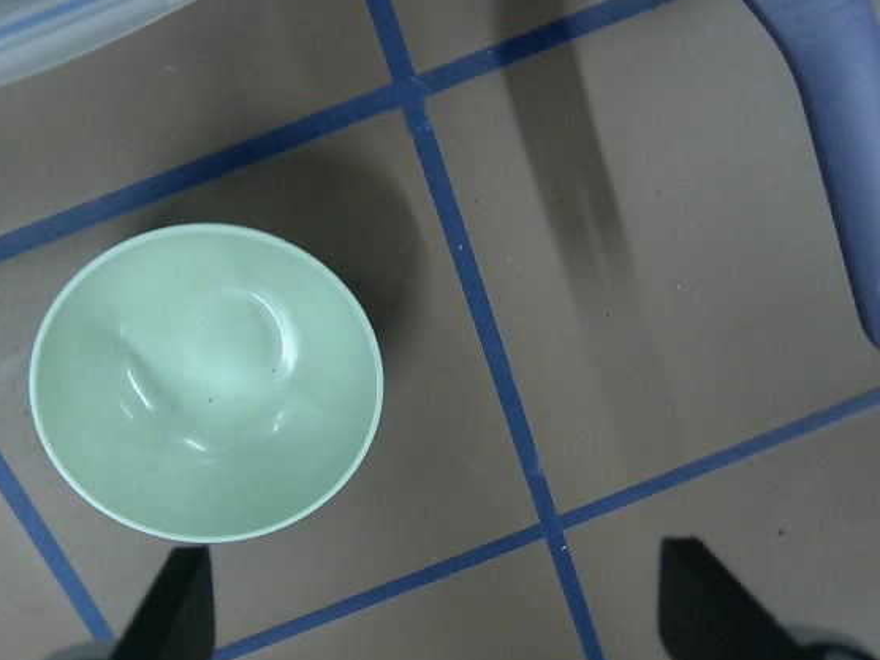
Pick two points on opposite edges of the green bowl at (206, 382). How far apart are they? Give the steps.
Real span: about 13.4 cm
Opposite edges: (29, 383), (382, 383)
Span in pixels = 382 - 29 = 353 px
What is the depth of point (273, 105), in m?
0.31
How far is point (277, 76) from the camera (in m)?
0.31
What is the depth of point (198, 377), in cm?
33.7
